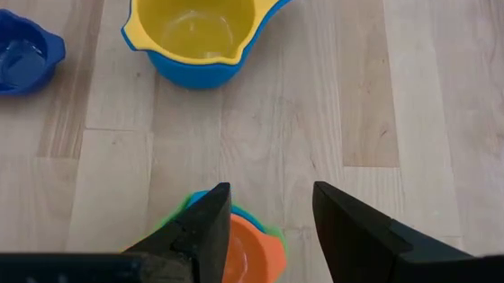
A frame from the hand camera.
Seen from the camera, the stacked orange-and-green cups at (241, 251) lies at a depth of 154mm.
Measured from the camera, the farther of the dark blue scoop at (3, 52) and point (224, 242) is the dark blue scoop at (3, 52).
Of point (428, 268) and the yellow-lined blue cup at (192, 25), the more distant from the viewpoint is the yellow-lined blue cup at (192, 25).
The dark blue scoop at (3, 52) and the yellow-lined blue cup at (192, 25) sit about 127mm from each other.
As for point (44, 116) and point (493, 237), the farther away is point (493, 237).
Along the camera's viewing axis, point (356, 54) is 244mm out.
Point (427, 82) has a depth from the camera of 250mm.
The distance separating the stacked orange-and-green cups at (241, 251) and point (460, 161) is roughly 196mm.
